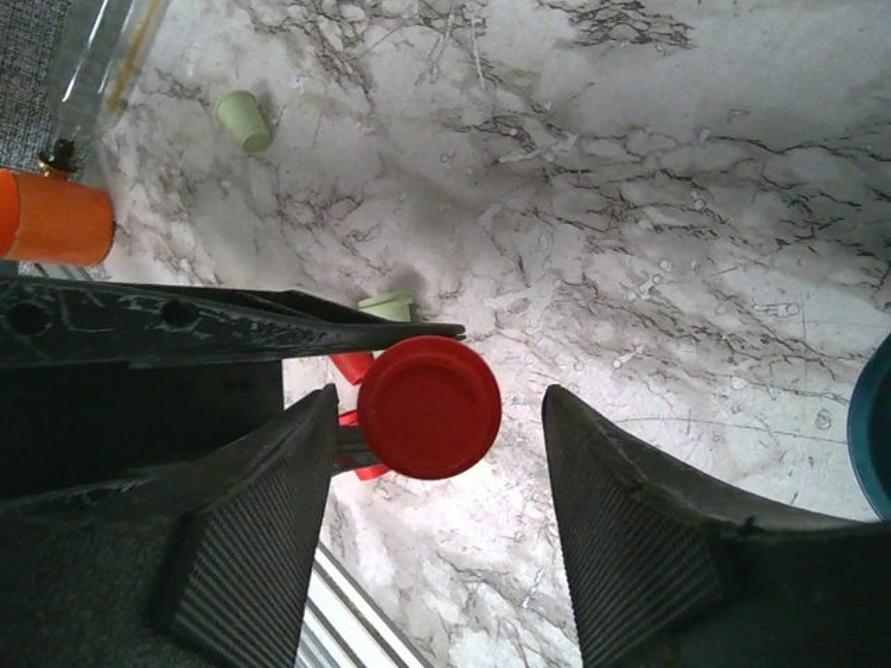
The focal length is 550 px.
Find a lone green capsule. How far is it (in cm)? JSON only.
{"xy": [244, 121], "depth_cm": 40.8}
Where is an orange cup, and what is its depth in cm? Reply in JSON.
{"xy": [49, 216], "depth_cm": 49.9}
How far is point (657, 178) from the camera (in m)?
0.272
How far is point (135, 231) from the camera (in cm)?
53.3
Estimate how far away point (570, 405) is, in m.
0.125
